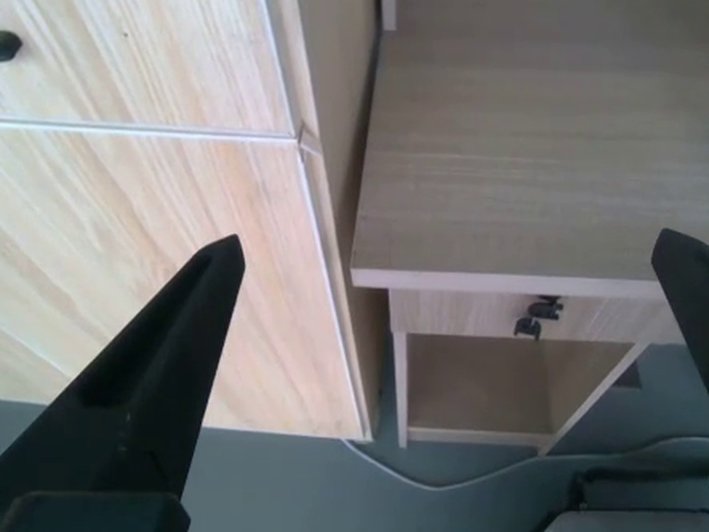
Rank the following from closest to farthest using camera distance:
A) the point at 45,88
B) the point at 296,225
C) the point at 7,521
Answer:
the point at 7,521 → the point at 45,88 → the point at 296,225

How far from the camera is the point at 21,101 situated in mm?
380

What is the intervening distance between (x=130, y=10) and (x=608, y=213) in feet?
1.277

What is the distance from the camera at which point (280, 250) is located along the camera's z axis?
1.603 ft

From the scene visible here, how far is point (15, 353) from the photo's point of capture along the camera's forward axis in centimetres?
83.9

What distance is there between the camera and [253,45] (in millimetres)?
315

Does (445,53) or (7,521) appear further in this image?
(445,53)

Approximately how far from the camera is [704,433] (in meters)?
1.033

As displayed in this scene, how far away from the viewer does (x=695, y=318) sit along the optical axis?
0.349 ft

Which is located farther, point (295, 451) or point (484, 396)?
point (295, 451)

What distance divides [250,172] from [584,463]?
933 millimetres

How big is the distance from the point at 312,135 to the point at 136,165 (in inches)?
5.45

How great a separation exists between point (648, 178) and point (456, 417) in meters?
0.616

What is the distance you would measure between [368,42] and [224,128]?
261 mm

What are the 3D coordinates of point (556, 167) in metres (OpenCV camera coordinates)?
(0.189, -0.092, 0.490)

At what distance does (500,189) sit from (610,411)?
803 mm

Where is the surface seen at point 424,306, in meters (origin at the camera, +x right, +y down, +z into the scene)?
(0.068, 0.040, 0.515)

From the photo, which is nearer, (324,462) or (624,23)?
(624,23)

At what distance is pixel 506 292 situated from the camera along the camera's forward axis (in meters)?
0.444

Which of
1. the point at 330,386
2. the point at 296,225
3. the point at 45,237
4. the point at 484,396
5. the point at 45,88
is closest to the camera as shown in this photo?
the point at 45,88

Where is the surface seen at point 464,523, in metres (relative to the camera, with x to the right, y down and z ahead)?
(0.207, 0.483, 0.981)

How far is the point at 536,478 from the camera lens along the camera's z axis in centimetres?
101.3

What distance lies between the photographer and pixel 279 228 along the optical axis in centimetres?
46.0
